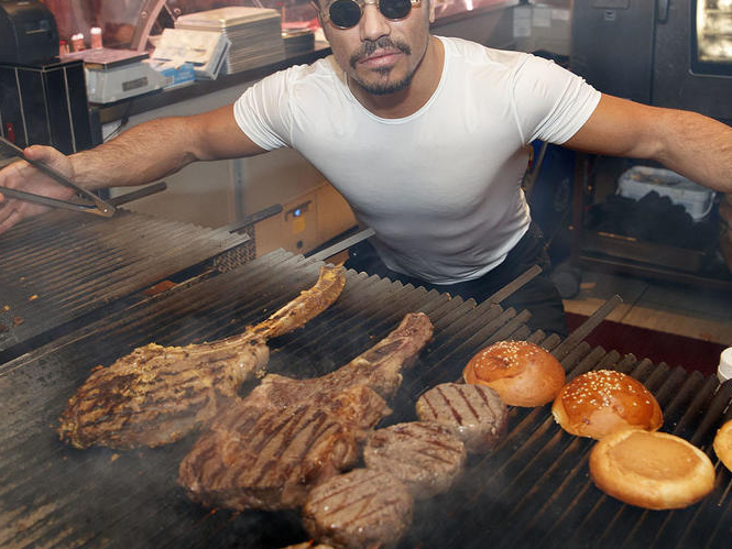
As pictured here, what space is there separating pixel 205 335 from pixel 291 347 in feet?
0.77

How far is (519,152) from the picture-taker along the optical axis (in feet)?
10.5

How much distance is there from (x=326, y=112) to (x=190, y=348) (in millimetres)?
1286

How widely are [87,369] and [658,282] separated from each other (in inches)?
189

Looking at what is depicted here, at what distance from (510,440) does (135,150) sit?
1.94 metres

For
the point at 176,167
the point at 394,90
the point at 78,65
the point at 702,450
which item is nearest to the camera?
the point at 702,450

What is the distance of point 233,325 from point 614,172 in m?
4.54

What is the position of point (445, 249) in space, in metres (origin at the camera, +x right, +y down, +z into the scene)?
(0.31, -0.10, 3.34)

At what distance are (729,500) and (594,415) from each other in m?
0.29

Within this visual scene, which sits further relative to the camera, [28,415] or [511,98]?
[511,98]

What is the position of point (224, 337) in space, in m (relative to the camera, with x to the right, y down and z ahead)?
(-0.37, 0.16, 2.17)

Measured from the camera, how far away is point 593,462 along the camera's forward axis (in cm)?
163

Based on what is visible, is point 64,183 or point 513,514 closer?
point 513,514

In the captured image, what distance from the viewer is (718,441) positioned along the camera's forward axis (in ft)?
5.60

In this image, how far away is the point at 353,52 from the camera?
268 cm

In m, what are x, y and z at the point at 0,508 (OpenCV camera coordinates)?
(-0.67, 0.43, 1.55)

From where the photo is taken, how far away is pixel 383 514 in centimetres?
147

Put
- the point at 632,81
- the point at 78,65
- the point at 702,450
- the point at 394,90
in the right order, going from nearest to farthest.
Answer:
the point at 702,450 → the point at 394,90 → the point at 78,65 → the point at 632,81

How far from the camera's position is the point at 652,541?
148 cm

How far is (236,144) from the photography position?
3.27m

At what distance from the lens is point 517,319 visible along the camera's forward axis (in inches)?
88.1

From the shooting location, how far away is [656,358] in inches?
199

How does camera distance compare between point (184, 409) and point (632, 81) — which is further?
point (632, 81)
